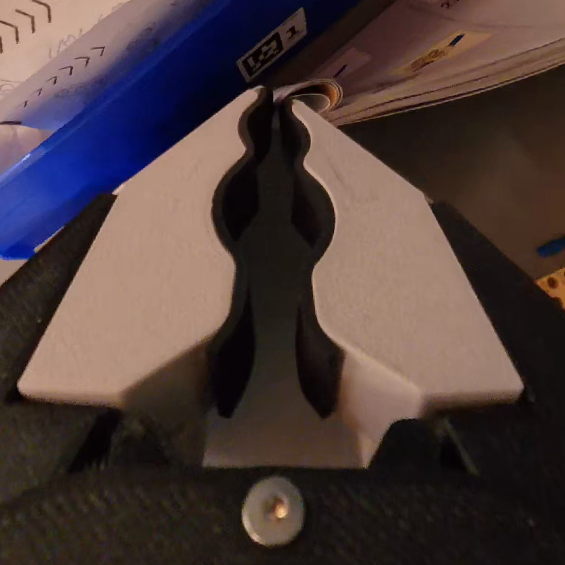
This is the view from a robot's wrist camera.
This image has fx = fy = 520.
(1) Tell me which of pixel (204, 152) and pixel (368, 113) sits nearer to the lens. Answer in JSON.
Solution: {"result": "pixel (204, 152)"}
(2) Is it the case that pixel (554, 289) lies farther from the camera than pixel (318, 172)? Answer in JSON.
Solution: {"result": true}
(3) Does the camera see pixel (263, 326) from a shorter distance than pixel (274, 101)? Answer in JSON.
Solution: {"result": false}
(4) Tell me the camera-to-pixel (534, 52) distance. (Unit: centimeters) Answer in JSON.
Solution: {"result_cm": 19.7}
